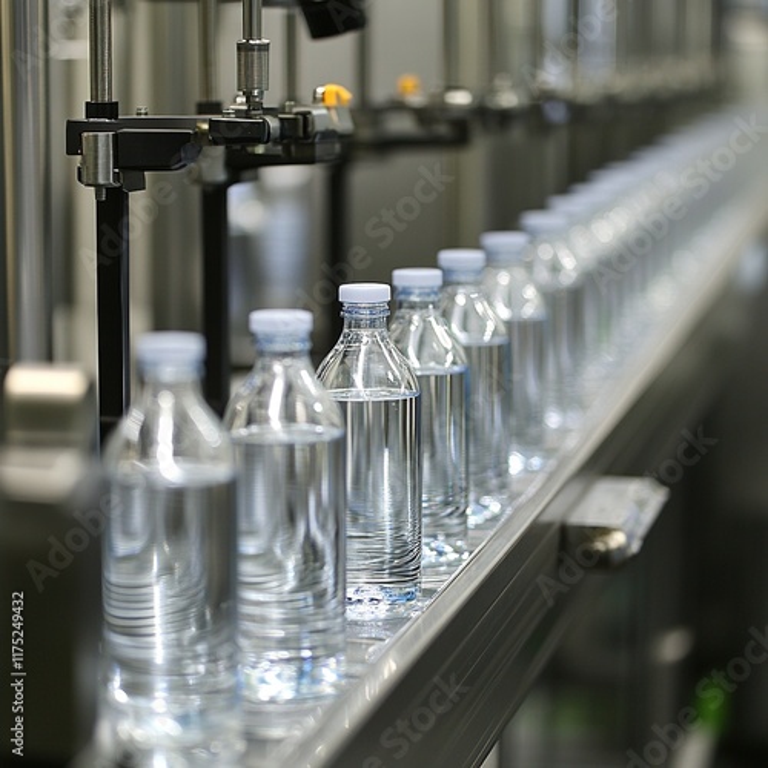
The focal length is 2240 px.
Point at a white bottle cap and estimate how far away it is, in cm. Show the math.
Pixel: (171, 349)
Edge pixels: (137, 349), (205, 347)
Apparent span = √((205 − 137)² + (349 − 347)²) = 68 px
Real span ≈ 3.1 cm
Distance from the camera = focal length × real span / apparent span = 2240 × 3.1 / 68 = 102.1 cm
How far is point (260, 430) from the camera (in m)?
1.109
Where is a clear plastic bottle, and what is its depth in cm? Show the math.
Pixel: (169, 567)
Edge pixels: (169, 334), (172, 764)
Apparent span = √((172 − 169)² + (764 − 334)²) = 430 px
Real span ≈ 20.1 cm
Distance from the camera = focal length × real span / apparent span = 2240 × 20.1 / 430 = 104.7 cm
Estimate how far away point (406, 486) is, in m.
1.257
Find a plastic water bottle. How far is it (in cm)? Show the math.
Pixel: (289, 521)
Edge pixels: (283, 312), (286, 724)
Apparent span = √((286 − 283)² + (724 − 312)²) = 412 px
Real span ≈ 20.5 cm
Distance from the camera = focal length × real span / apparent span = 2240 × 20.5 / 412 = 111.5 cm
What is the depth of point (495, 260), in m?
1.692
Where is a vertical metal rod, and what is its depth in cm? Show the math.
Pixel: (112, 307)
Edge pixels: (103, 440), (112, 188)
Apparent span = √((112 − 103)² + (440 − 188)²) = 252 px
Real span ≈ 14.0 cm
Distance from the camera = focal length × real span / apparent span = 2240 × 14.0 / 252 = 124.4 cm
